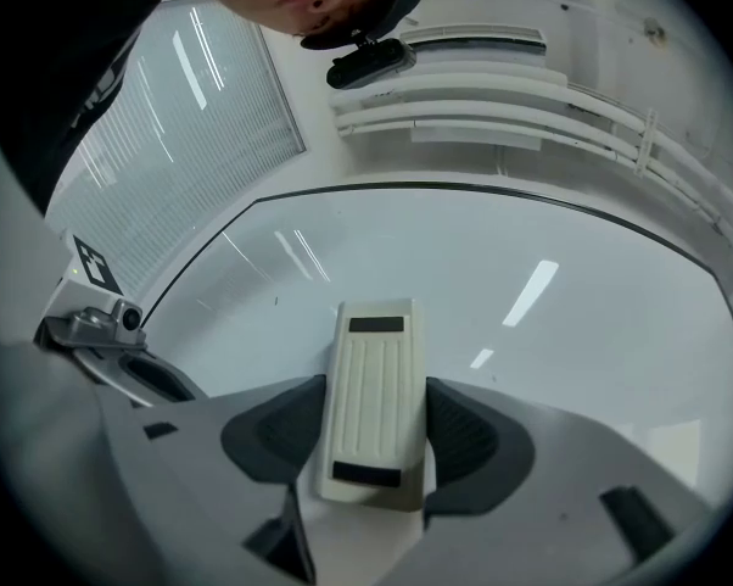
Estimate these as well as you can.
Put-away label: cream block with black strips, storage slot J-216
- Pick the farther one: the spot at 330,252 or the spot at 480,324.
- the spot at 330,252
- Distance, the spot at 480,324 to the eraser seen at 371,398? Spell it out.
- ninety-seven millimetres
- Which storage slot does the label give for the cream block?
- The label gives storage slot J-216.
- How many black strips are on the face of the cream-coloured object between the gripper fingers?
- There are two black strips on it.
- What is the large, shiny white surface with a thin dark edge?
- A white tabletop
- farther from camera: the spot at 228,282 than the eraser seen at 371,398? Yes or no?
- yes
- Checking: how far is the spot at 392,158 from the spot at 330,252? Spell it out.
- one thousand three hundred ninety-nine millimetres
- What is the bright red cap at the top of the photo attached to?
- The cap is dark, not red; a black device is attached to it.
